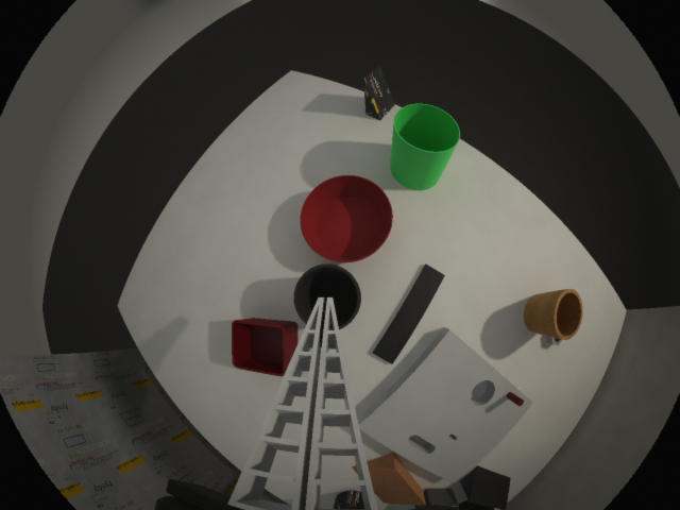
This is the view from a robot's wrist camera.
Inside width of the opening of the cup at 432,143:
2.7 inches
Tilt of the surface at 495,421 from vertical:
90°
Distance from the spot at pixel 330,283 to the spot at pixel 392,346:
4.0 inches
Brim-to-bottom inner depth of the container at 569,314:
2.2 inches
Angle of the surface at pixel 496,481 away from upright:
36°
